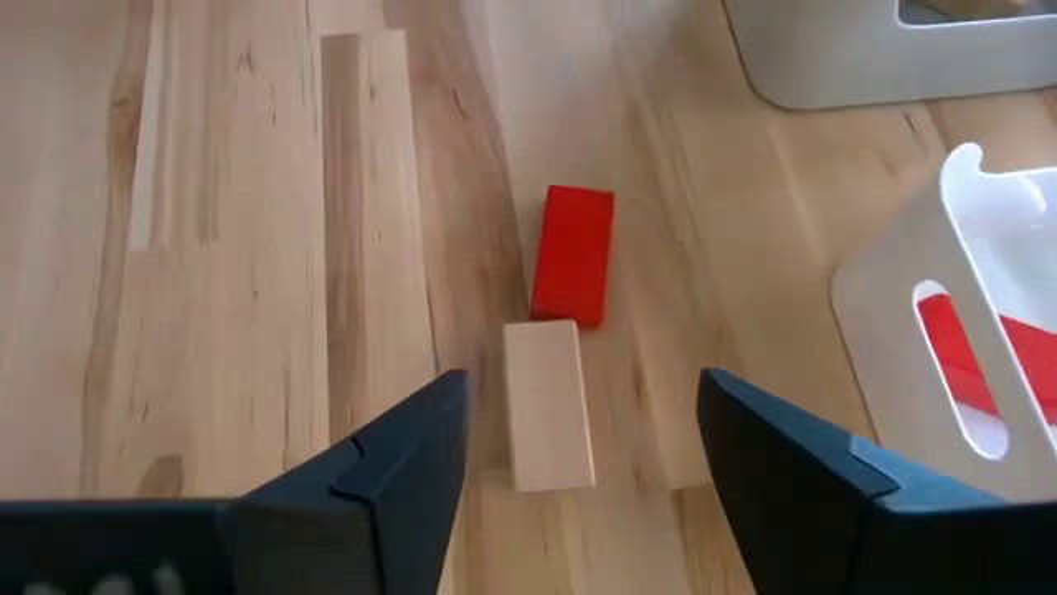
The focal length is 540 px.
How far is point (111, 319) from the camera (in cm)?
22.9
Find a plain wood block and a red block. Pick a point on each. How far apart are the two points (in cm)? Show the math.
Plain wood block: pixel (549, 425), depth ≈ 19.4 cm
Red block: pixel (575, 250), depth ≈ 23.4 cm
Gap in the image plane ≈ 6.8 cm
Depth gap = 23.4 − 19.4 = 4.0 cm
Straight-line distance = √(gap in the image plane² + depth gap²) = √(6.8² + 4.0²) = 7.9 cm
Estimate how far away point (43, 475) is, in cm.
20.7
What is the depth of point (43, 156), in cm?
25.3
